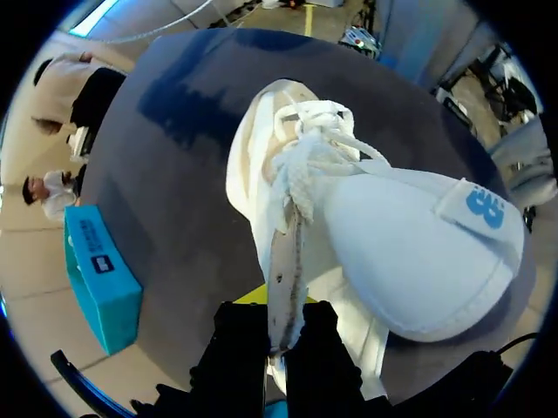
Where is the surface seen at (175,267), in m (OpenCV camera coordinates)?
(-0.186, 0.100, 0.292)

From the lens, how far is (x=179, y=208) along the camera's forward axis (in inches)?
11.26

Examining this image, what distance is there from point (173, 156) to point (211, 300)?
26.7cm

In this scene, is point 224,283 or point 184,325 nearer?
point 224,283

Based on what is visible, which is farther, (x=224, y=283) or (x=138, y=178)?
(x=138, y=178)

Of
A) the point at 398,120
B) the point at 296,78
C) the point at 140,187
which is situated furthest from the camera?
the point at 140,187

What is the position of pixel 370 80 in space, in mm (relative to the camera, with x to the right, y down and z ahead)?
(143, -204, 201)

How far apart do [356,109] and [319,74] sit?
8.4 cm

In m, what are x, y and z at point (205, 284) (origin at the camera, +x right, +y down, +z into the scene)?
(-0.119, 0.118, 0.275)

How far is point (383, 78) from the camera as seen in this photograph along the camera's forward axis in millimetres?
195

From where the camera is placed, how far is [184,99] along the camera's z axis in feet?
0.947

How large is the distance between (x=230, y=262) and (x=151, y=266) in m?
0.207

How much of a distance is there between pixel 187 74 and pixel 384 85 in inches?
15.65

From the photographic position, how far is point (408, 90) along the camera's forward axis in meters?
0.184

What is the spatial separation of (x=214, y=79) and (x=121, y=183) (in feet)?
1.118

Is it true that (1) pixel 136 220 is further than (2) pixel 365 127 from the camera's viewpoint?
Yes

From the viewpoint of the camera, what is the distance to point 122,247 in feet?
1.137

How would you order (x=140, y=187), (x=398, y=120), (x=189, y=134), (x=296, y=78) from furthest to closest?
(x=140, y=187) > (x=189, y=134) > (x=296, y=78) > (x=398, y=120)

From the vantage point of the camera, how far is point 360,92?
0.207m

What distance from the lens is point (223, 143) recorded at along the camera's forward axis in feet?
0.860

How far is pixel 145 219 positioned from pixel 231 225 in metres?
0.217

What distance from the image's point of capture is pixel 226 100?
0.262 m

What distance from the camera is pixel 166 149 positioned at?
0.974 ft
